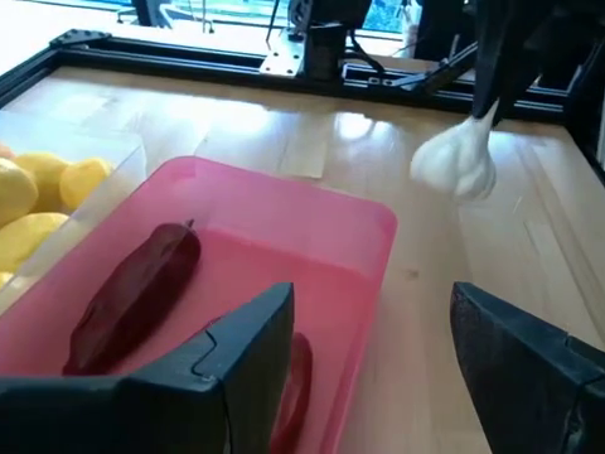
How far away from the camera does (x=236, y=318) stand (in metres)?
0.082

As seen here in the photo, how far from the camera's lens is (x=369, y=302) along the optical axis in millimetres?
312

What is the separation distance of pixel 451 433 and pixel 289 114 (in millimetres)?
401

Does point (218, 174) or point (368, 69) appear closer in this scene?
point (218, 174)

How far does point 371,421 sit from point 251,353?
0.212 meters

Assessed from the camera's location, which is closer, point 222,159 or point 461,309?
point 461,309

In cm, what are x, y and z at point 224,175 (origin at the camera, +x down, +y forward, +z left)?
(-4.0, 32.7, 6.0)

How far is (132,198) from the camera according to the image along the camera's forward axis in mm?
304

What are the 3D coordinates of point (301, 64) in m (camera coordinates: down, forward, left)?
(-0.226, 0.573, 0.000)

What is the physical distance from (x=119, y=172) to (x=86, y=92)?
0.940ft

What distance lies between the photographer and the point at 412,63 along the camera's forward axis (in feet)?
2.017

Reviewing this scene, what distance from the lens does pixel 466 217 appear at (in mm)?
391

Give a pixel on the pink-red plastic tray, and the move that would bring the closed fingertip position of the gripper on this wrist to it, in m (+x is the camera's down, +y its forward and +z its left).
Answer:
(293, 252), offset (0.002, 0.240, 0.026)

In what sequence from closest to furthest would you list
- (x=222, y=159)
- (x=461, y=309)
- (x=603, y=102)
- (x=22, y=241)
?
(x=461, y=309)
(x=22, y=241)
(x=222, y=159)
(x=603, y=102)

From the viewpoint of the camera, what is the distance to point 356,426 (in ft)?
0.810

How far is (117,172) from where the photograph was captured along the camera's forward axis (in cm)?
31.4

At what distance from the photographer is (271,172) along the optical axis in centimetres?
43.1

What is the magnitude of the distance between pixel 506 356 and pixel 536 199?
40.5 cm
